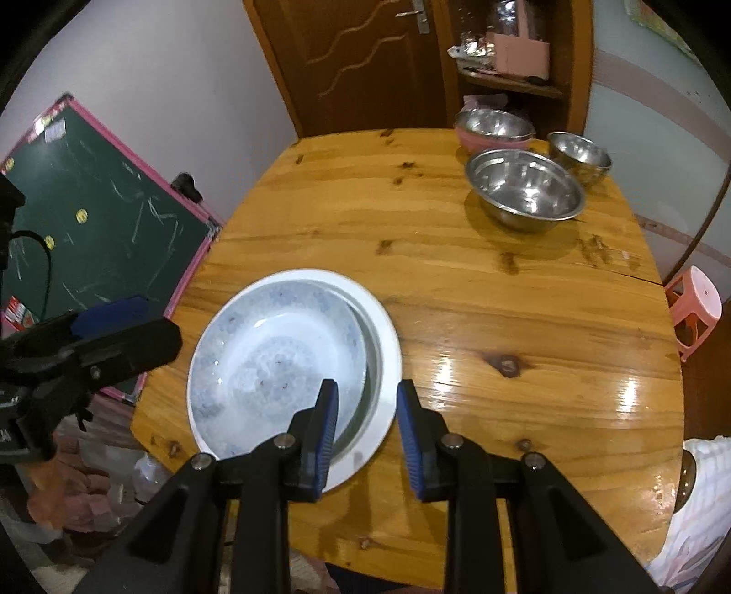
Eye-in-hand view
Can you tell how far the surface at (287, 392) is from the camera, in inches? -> The surface at (287, 392) lies at roughly 9 inches from the camera.
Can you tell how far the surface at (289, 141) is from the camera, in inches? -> The surface at (289, 141) lies at roughly 53 inches from the camera.
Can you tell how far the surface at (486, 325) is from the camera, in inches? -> The surface at (486, 325) lies at roughly 9 inches from the camera.
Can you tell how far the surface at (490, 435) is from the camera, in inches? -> The surface at (490, 435) lies at roughly 8 inches from the camera.
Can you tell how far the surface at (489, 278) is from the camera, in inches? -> The surface at (489, 278) lies at roughly 10 inches from the camera.
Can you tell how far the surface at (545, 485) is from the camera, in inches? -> The surface at (545, 485) lies at roughly 2 inches from the camera.
